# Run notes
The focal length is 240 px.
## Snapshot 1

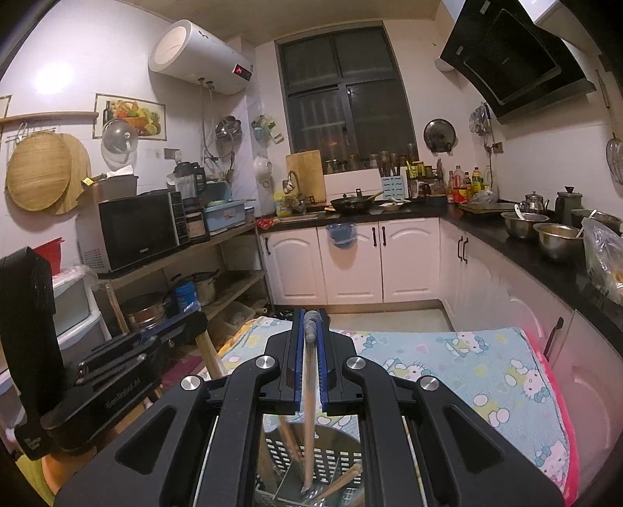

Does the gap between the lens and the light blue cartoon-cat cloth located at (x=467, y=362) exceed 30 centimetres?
yes
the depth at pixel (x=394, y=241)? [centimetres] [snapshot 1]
147 centimetres
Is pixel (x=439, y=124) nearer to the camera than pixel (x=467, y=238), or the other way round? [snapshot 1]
pixel (x=467, y=238)
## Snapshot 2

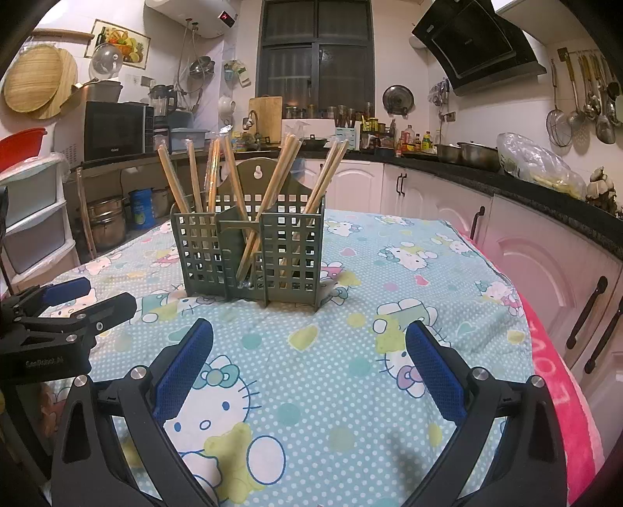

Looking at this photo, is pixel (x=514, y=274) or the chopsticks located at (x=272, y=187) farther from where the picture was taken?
pixel (x=514, y=274)
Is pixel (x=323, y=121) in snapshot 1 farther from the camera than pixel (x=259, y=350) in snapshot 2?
yes
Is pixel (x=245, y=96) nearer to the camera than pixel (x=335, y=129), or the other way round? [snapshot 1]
pixel (x=245, y=96)
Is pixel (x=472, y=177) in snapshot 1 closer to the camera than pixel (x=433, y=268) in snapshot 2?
no
